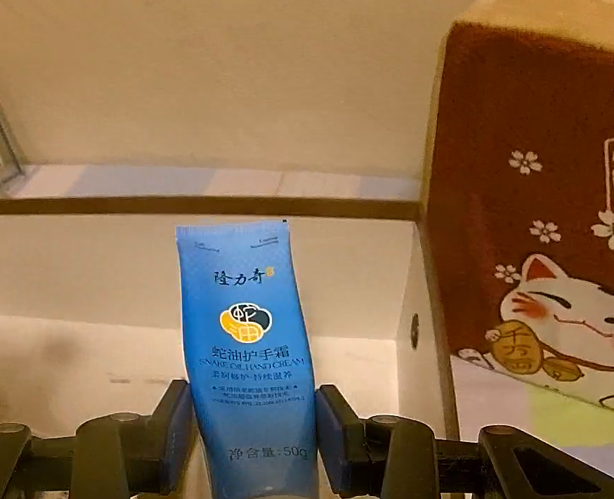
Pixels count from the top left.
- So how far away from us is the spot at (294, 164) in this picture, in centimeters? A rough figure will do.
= 53
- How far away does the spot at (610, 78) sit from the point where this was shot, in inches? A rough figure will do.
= 8
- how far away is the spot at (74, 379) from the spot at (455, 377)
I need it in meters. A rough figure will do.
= 0.26
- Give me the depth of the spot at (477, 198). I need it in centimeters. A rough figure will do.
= 28
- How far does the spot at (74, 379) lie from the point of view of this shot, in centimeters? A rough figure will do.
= 33
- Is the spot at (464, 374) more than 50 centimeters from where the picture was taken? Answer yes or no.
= no
